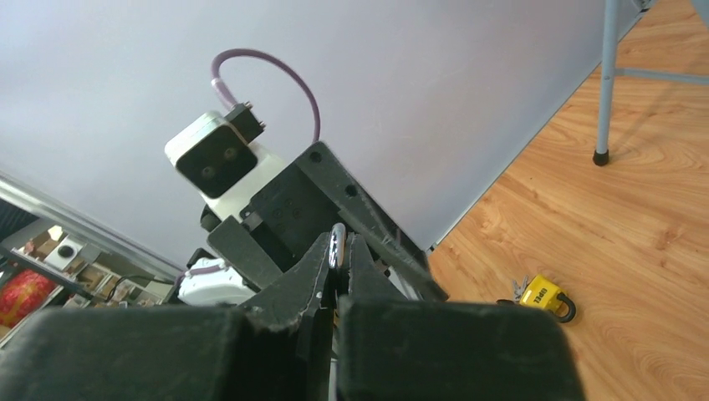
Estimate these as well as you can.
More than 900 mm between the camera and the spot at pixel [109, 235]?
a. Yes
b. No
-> b
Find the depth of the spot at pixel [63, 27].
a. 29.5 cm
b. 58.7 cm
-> b
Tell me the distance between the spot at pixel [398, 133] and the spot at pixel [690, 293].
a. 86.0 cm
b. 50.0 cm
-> b
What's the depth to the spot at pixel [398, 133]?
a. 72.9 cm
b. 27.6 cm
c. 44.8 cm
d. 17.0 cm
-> a
